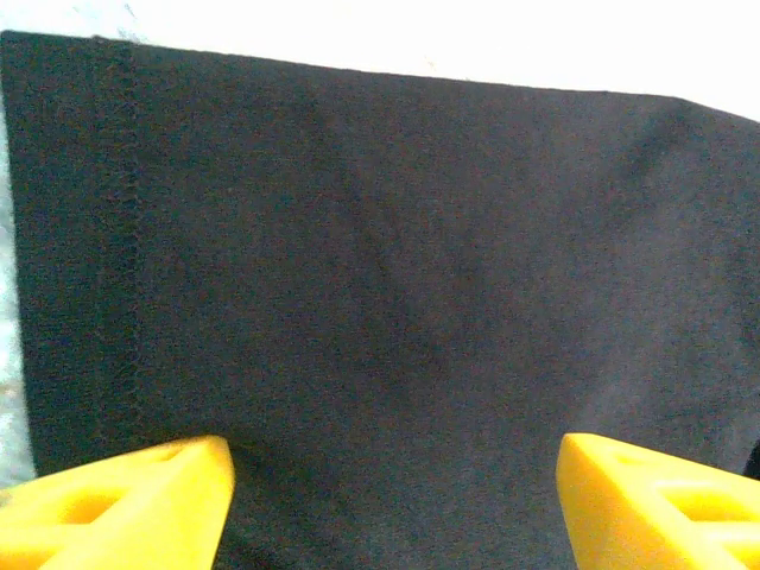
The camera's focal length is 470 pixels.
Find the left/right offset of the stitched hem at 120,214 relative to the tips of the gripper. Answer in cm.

5.3 centimetres to the left

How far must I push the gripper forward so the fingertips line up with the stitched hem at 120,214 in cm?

approx. 1.8 centimetres

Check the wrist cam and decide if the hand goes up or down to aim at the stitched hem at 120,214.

up

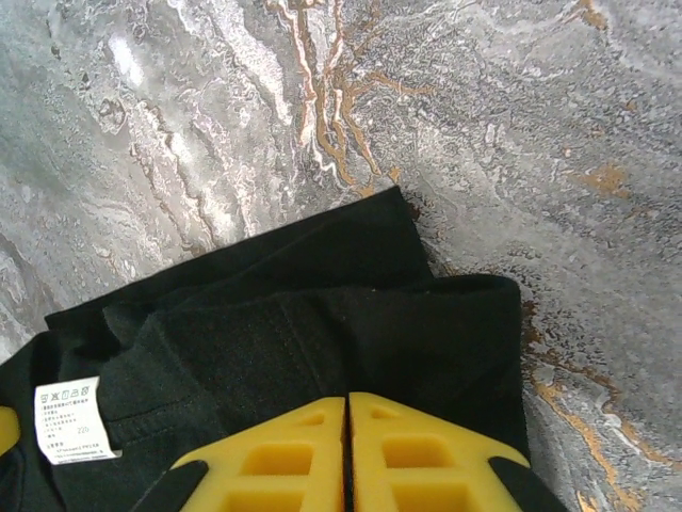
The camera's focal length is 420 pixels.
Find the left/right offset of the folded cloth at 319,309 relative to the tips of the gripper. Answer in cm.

0.7 centimetres to the left

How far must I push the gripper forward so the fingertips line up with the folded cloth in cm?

approx. 2.3 centimetres

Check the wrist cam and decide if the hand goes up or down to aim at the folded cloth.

up

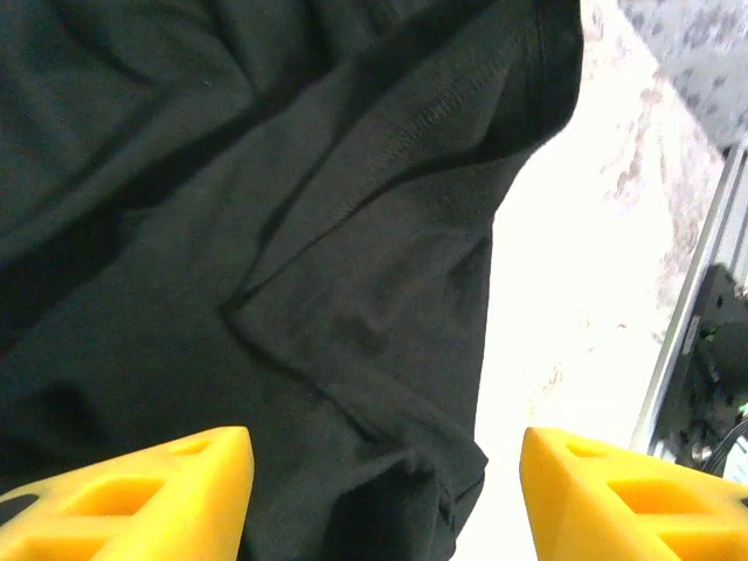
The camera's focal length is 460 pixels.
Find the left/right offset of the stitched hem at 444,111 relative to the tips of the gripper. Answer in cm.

2.2 centimetres to the right

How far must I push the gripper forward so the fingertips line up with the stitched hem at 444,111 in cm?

approx. 11.3 centimetres

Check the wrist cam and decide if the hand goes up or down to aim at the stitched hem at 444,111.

up

